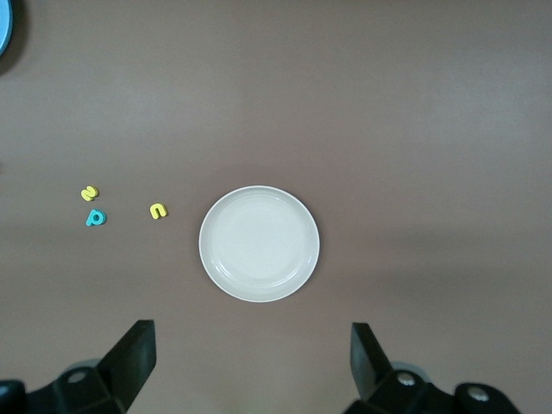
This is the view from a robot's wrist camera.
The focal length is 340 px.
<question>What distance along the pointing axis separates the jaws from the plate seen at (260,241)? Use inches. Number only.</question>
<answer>15.8</answer>
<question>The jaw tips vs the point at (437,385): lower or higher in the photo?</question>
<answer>higher</answer>
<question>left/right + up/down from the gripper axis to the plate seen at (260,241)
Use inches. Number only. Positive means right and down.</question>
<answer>[-0.6, 1.7]</answer>
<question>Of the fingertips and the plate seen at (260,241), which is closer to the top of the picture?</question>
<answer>the plate seen at (260,241)</answer>
